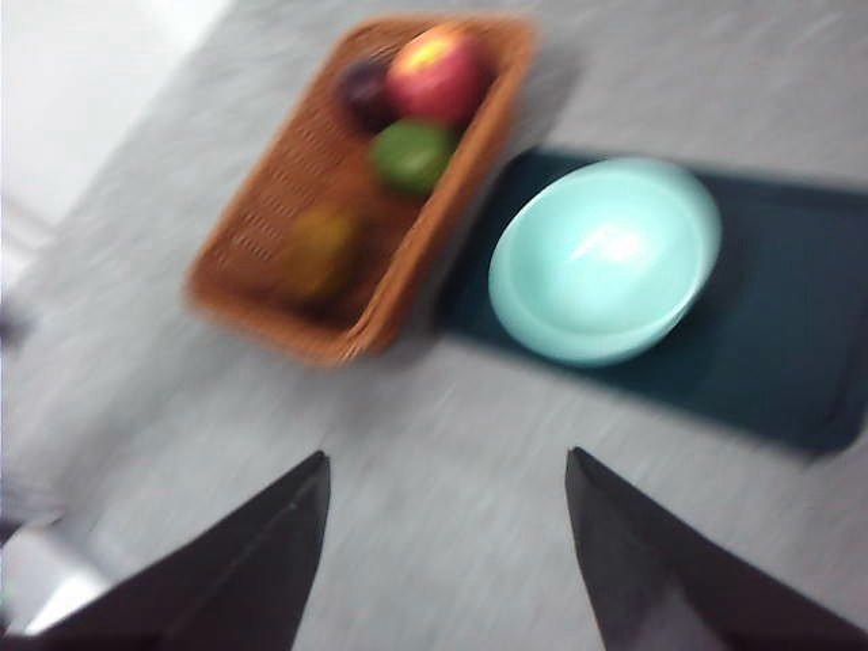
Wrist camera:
Projected onto the approach axis, the distance from the fingertips to the teal bowl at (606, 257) comes to twenty-nine centimetres.
Relative to the end effector, the teal bowl falls on the right.
